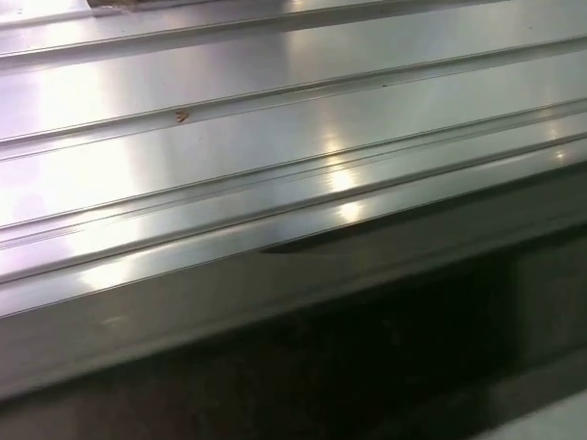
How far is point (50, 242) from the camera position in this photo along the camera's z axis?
0.625ft

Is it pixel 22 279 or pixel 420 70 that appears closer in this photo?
pixel 22 279

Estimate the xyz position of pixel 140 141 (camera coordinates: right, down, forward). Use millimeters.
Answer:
(-79, -40, 194)

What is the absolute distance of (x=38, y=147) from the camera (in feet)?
0.603

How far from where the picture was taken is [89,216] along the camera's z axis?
7.67 inches

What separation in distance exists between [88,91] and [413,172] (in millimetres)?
182

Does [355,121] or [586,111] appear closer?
[355,121]

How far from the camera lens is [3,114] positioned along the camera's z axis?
0.177 m

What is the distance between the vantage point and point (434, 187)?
23.1cm

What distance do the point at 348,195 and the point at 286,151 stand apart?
0.044m

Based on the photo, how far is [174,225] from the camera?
204mm

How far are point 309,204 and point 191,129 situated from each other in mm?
75

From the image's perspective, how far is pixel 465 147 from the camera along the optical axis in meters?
0.238

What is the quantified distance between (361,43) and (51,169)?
179 mm

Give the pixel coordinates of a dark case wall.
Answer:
(367, 356)

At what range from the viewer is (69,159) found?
0.188 metres

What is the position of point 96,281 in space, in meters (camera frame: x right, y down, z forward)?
(-0.100, 0.031, 0.191)

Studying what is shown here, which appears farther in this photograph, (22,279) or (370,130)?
(370,130)
